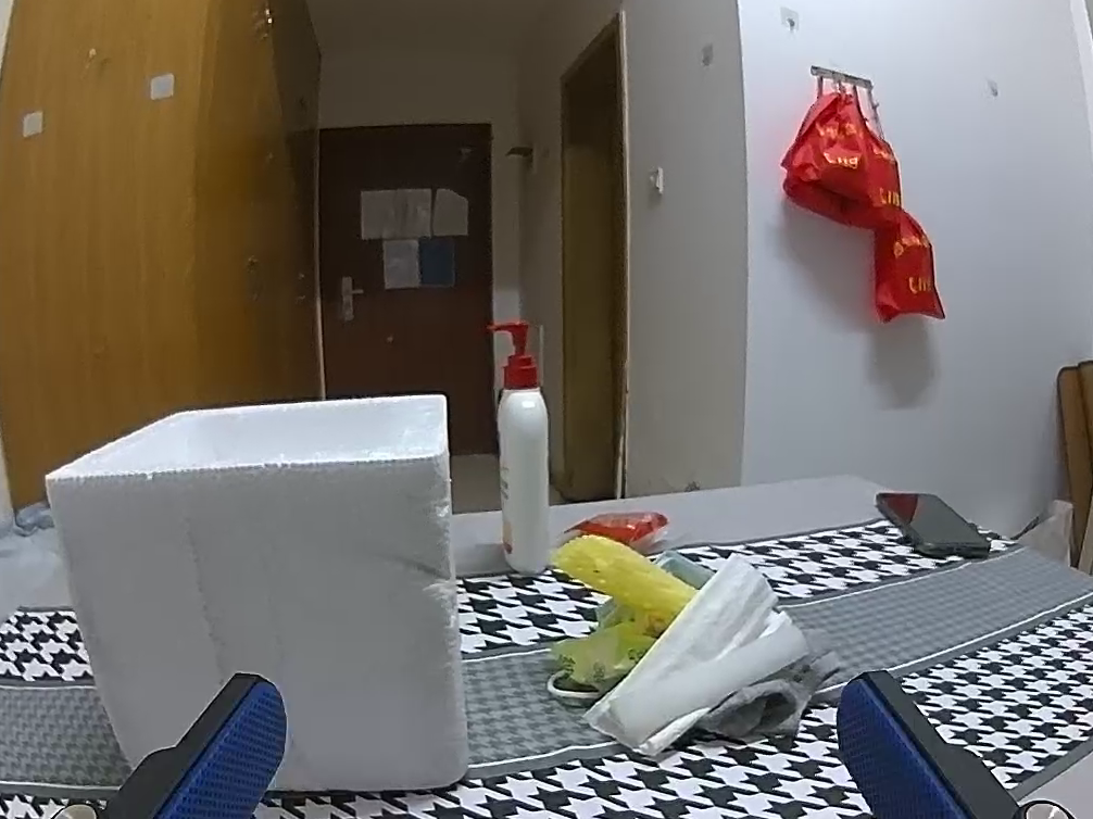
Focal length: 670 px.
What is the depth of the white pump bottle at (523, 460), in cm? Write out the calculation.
Actual size ≈ 20.2 cm
Edge pixels: (516, 319), (530, 573)
Size in pixels = √((530 - 516)² + (573 - 319)²) = 254 px
Depth = focal length · actual size / size in pixels = 670 · 20.2 / 254 = 53.3 cm
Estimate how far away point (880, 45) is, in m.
1.402
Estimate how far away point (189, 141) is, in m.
1.188
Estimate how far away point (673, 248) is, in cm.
186.2
